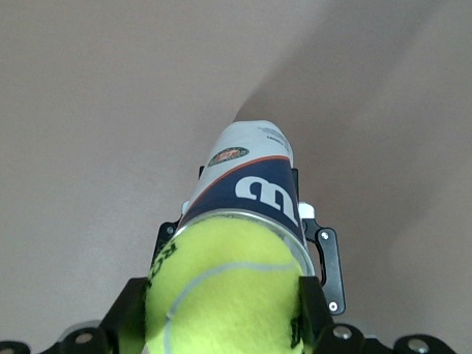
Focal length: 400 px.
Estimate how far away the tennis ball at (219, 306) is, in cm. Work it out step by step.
Actual size ≈ 5.4 cm
Edges: (146, 307), (298, 305)
Size in pixels = √((298 − 146)² + (307 − 305)²) = 152 px
Distance from the camera = focal length × actual size / size in pixels = 400 × 5.4 / 152 = 14.2 cm
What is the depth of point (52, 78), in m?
0.391
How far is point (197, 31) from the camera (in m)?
0.370
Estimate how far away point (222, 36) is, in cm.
37.0
